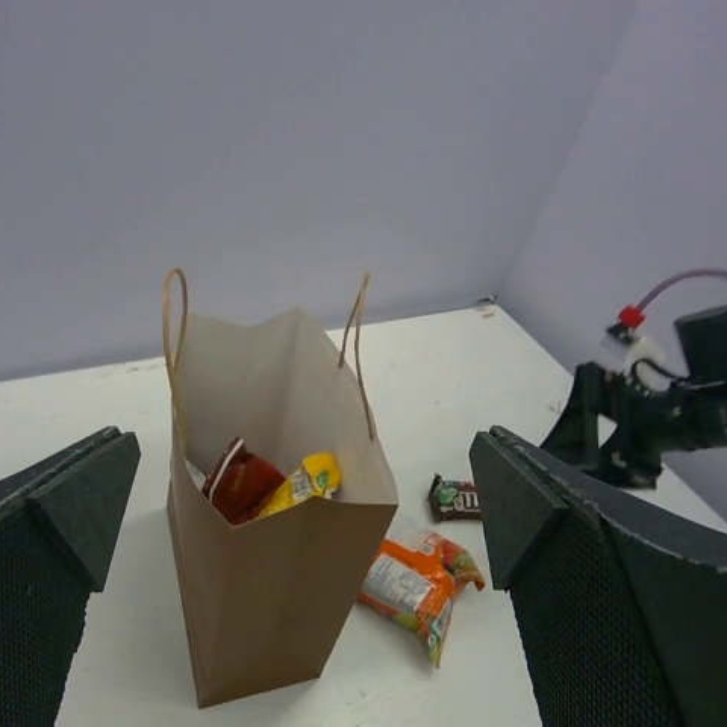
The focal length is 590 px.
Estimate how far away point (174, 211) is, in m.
0.695
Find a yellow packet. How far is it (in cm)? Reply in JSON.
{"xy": [317, 477], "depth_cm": 47.0}
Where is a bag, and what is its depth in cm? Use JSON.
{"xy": [270, 583], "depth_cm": 39.3}
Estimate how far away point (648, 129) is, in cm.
87.5
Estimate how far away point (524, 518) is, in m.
0.111
